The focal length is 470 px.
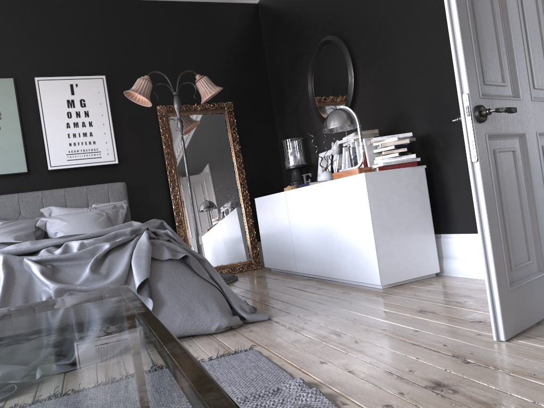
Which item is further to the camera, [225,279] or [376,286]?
[225,279]

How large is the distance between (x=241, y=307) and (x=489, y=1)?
2355 millimetres

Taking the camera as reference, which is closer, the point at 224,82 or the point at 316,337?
the point at 316,337

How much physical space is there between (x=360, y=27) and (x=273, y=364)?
335 centimetres

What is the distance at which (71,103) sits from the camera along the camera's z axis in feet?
17.8

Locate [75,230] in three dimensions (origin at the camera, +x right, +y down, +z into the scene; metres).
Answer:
(-1.96, 0.17, 4.69)

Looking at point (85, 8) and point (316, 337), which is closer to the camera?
point (316, 337)

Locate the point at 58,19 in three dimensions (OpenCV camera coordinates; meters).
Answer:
(-2.47, -2.25, 5.46)

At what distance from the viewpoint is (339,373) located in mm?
1952

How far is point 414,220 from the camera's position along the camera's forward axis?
3603 millimetres

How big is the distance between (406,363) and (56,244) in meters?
2.35

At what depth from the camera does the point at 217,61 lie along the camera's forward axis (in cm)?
615

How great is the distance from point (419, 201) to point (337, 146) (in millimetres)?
1101

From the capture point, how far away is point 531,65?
242 cm

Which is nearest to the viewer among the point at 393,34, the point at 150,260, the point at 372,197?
the point at 150,260

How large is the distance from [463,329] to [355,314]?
743 millimetres

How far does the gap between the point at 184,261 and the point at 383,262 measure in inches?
57.1

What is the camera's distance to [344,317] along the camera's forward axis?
9.37ft

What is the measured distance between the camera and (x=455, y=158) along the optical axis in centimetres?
349

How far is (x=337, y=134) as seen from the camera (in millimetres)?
4989

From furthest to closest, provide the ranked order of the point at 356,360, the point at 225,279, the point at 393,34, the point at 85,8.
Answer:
the point at 85,8 > the point at 225,279 > the point at 393,34 > the point at 356,360

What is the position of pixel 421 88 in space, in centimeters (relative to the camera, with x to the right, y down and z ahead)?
(118, -98, 372)

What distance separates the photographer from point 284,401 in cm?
171
